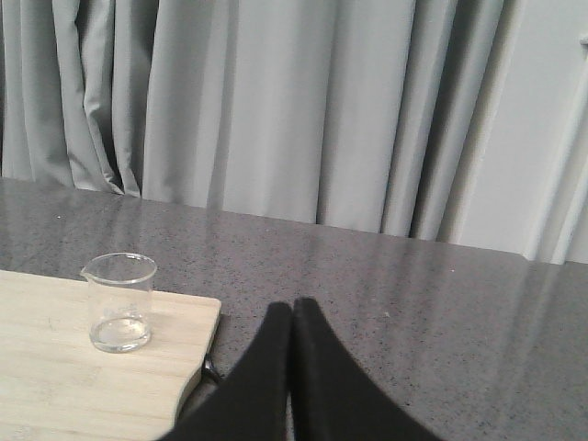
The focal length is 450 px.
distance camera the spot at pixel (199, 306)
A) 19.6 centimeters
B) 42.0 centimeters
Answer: B
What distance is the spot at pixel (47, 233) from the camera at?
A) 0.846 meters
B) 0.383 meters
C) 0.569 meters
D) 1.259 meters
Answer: C
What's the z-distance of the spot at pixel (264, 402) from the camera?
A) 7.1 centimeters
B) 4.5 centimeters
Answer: A
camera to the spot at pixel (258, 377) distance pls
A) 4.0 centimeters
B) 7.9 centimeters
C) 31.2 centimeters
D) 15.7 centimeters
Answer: B
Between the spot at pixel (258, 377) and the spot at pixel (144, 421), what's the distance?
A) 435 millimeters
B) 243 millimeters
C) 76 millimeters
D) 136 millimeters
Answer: B
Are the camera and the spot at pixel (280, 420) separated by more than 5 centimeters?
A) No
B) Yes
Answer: B
